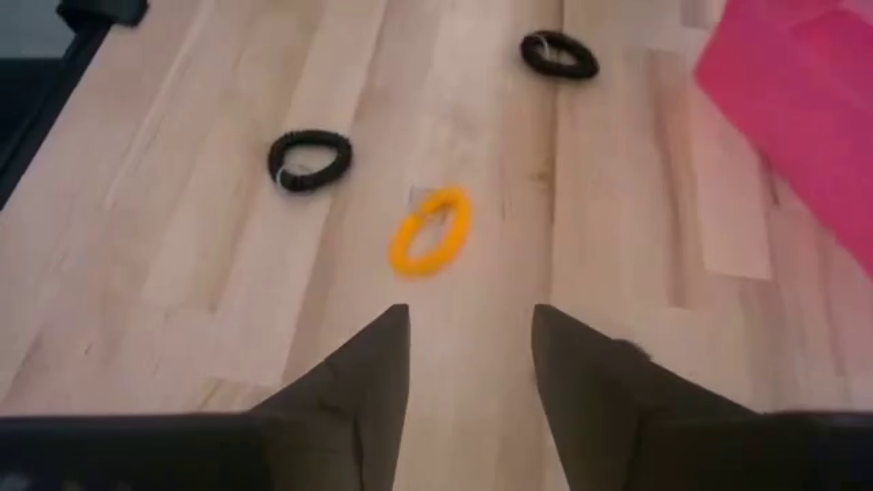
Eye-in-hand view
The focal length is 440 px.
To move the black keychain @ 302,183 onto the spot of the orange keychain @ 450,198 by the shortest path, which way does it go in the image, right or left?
right
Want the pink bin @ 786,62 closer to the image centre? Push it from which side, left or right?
right
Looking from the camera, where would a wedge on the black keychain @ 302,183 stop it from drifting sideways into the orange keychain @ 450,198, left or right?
right
